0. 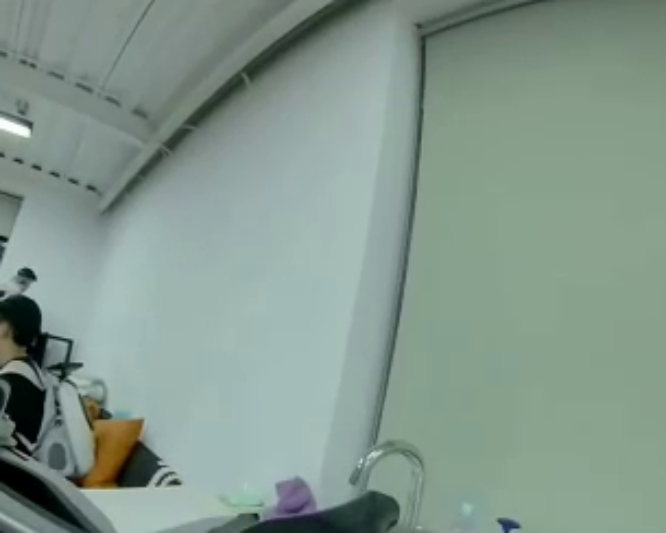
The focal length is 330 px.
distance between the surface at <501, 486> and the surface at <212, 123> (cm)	239
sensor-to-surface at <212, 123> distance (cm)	211
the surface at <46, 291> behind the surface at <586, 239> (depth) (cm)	226
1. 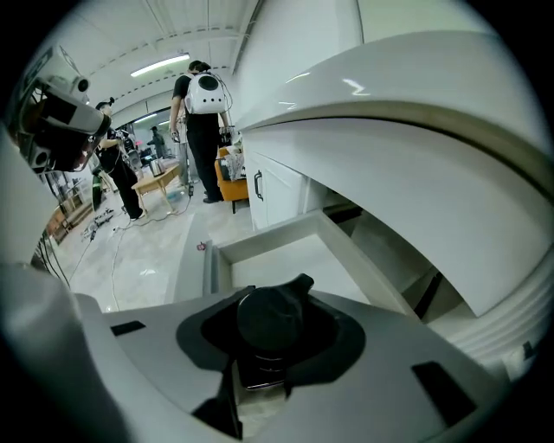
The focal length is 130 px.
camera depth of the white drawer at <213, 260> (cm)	21
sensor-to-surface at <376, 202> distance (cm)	11
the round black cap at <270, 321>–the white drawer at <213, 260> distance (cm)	17
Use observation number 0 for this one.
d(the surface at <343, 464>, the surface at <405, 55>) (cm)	138
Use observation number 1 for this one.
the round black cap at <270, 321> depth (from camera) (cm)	7
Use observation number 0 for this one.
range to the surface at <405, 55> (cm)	119
